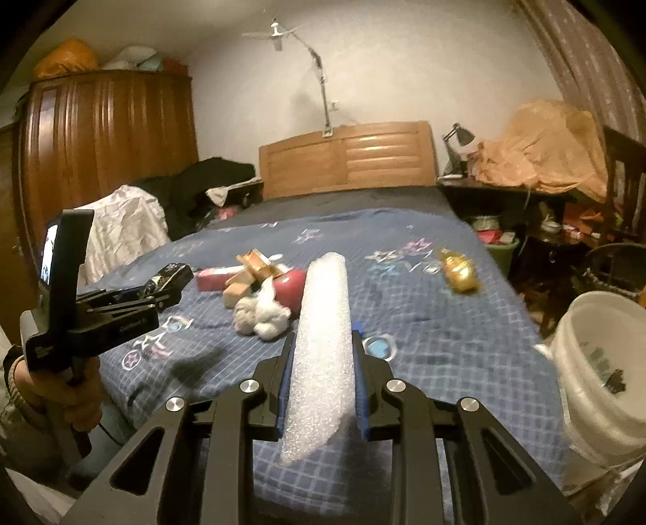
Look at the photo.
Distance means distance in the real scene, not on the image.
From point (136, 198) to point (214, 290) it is 1.4 m.
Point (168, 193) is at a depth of 1.8 m.
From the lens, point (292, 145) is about 2.0 m away.
